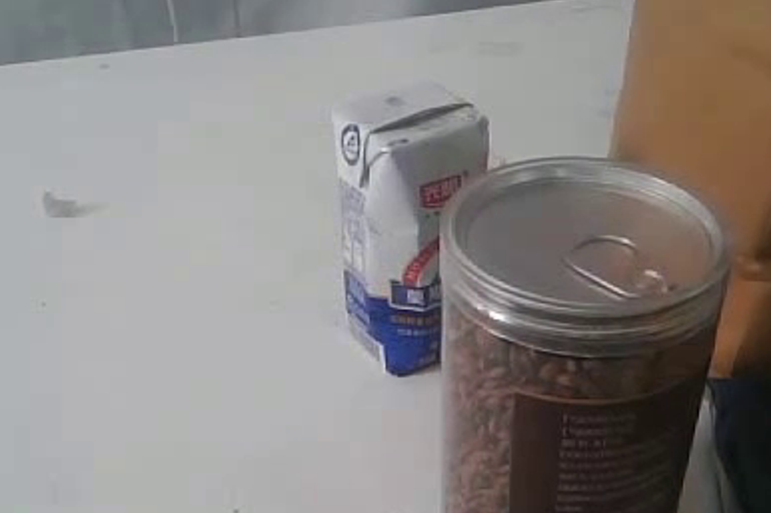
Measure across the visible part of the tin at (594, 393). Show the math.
True size ≈ 6.8 cm
Edge pixels: (442, 393), (702, 393)
Size in pixels = 702 − 442 = 260 px
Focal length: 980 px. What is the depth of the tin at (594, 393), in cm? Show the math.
Depth = focal length × true size ÷ size in pixels = 980 × 6.8 ÷ 260 = 25.6 cm
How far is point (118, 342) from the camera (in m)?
0.42
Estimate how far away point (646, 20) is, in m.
0.36
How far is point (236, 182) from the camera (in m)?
0.53
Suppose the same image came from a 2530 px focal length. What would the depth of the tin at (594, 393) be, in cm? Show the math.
Depth = focal length × true size ÷ size in pixels = 2530 × 6.8 ÷ 260 = 66.2 cm
